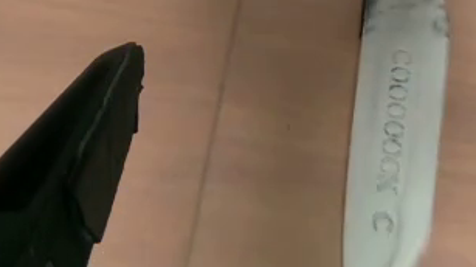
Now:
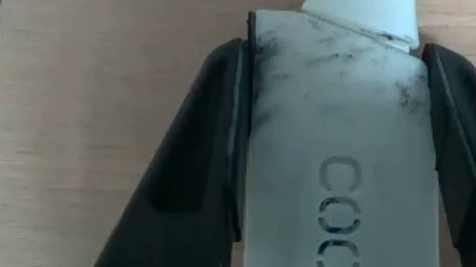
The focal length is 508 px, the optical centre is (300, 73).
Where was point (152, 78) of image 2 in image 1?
[310, 10]
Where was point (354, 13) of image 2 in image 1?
out of view
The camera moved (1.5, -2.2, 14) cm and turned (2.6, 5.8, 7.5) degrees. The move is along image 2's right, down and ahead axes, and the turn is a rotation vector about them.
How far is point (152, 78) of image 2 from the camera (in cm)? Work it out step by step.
Match in image 1: (310, 10)
Lens distortion: small
Corrected for the turn = (310, 10) rotated by (-2.6, -5.8, -7.5) degrees = (252, 36)
Disparity in x = 252 − 152 = 100 px
Pixels from centre = 252 − 300 = -48 px
Depth = (focal length × move right − pixels from centre × move ahead) ÷ disparity = (508 × 1.5 − (-48) × 14) ÷ 100 = (762 − (-672)) ÷ 100 = 1434 ÷ 100 = 14.3 cm
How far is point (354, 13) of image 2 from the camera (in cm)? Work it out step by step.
Match in image 1: out of view, so can't triangulate
Estimated depth ≈ 13.3 cm
